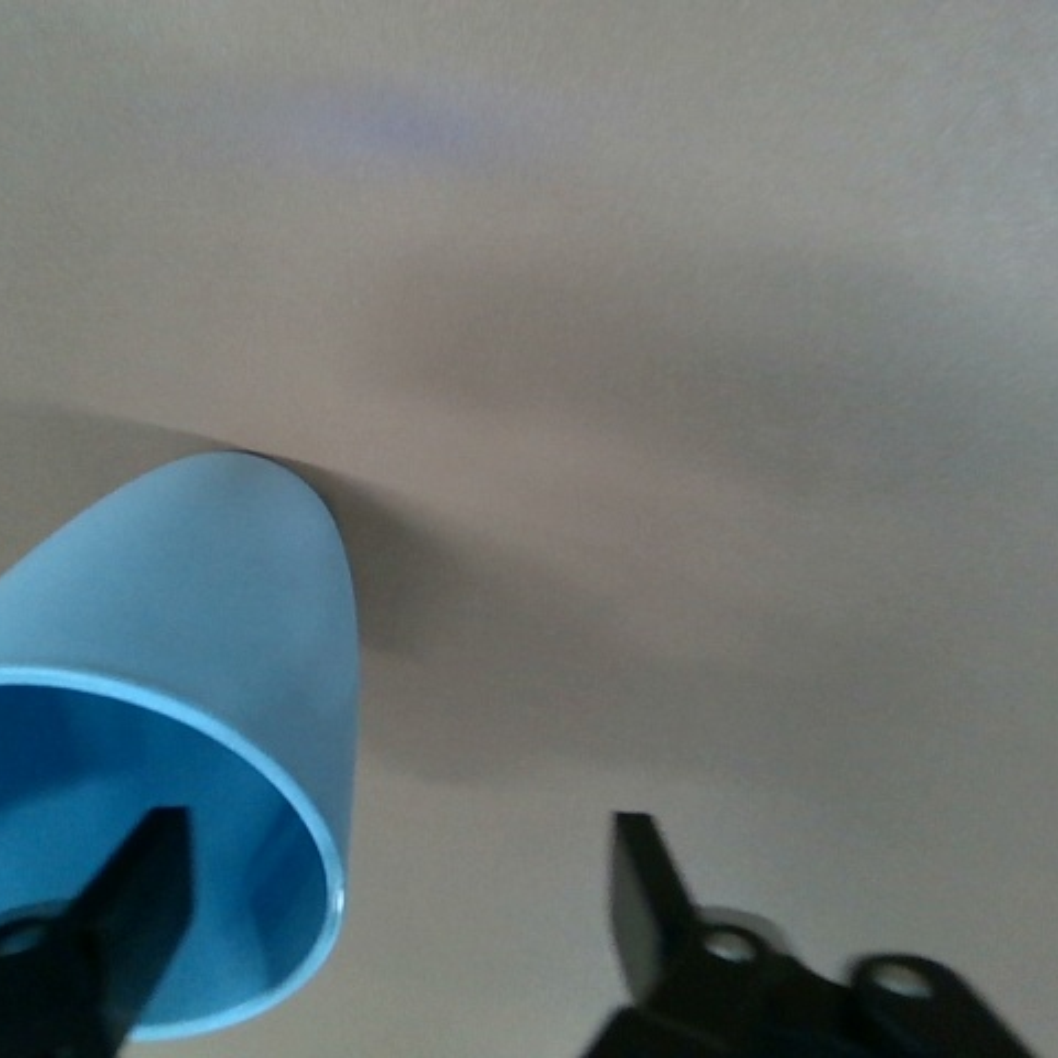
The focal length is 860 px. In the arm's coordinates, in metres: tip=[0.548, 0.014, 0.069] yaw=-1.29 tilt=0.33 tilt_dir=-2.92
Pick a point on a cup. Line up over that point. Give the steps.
Cup: at (170, 664)
Spot straight below the gripper: (425, 638)
Error right in the image: about -0.028 m
Error up in the image: about 0.059 m (as if seen from straight overhead; perspective puts the point's pixel below the landing spot)
Image right, in the arm's axes = (cos(yaw), sin(yaw)) = (cos(-1.29), sin(-1.29)) = (0.277, -0.961)
Image up, in the arm's axes = (-sin(yaw), cos(yaw)) = (0.961, 0.277)
Move = error right * image right + error up * image up = -0.028 * (0.277, -0.961) + 0.059 * (0.961, 0.277) = (0.049, 0.043) m
Target = tip + move = (0.548, 0.014) + (0.049, 0.043) = (0.597, 0.057) m
Distance to move = sqrt(0.049^2 + 0.043^2) = 0.065 m
Already lined up (within 0.02 m)? 0.065 >= 0.02, so no
